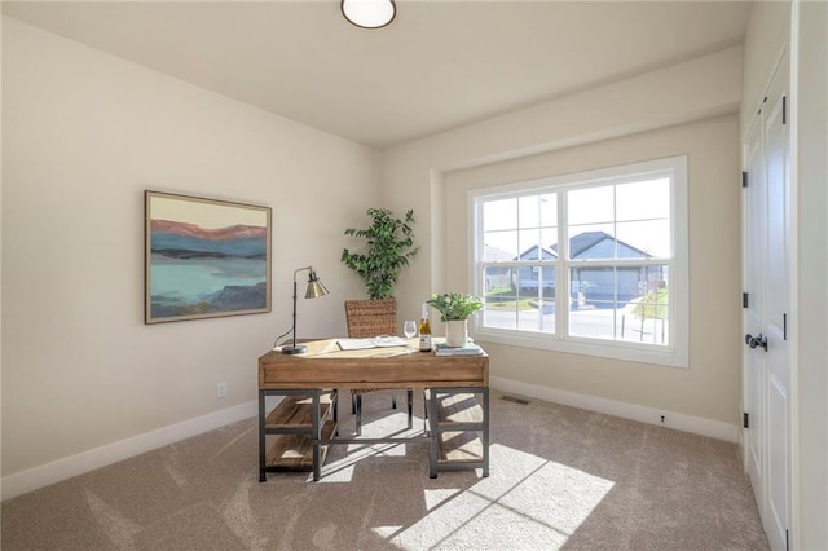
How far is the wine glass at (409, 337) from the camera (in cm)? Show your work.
Opposite edges: (410, 320), (410, 350)
Physical size ~ 22.0 cm
Size in pixels = 350 - 320 = 30 px
Focal length ~ 380 px
Distance = focal length * physical size / size in pixels = 380 * 22.0 / 30 = 278.7 cm
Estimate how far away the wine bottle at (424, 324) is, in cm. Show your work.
Opposite edges: (423, 303), (425, 351)
Physical size ~ 33.5 cm
Size in pixels = sqrt((425 - 423)**2 + (351 - 303)**2) = 48 px
Distance = focal length * physical size / size in pixels = 380 * 33.5 / 48 = 265.2 cm
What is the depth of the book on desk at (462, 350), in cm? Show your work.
Opposite edges: (433, 350), (482, 349)
Physical size ~ 32.6 cm
Size in pixels = sqrt((482 - 433)**2 + (350 - 349)**2) = 49 px
Distance = focal length * physical size / size in pixels = 380 * 32.6 / 49 = 252.8 cm
